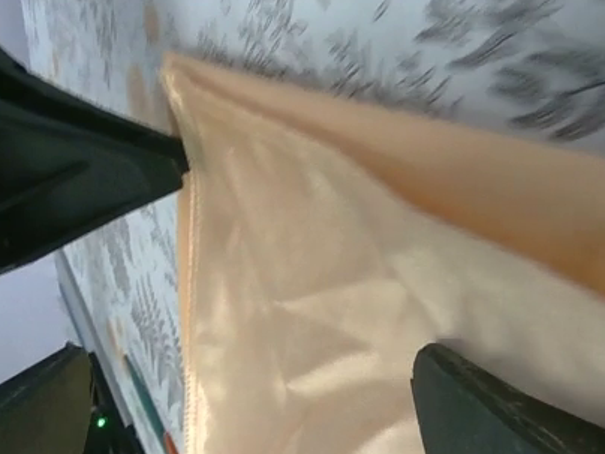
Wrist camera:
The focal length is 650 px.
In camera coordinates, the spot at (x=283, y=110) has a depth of 0.182 m.
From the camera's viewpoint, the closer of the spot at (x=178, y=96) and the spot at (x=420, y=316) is the spot at (x=420, y=316).
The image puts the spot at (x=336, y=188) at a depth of 0.168 m.
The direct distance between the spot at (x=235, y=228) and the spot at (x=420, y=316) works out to 0.101 m.
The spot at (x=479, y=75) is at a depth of 0.124 m.
